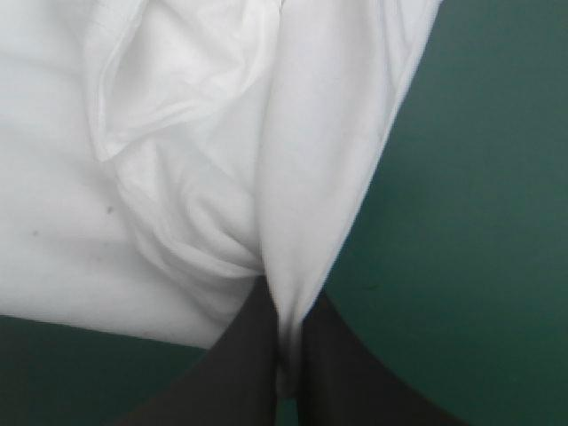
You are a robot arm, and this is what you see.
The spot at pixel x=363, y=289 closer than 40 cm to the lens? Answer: yes
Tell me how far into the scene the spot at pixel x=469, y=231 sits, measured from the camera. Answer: 22.8 cm
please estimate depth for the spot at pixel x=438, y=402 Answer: 24.6 cm
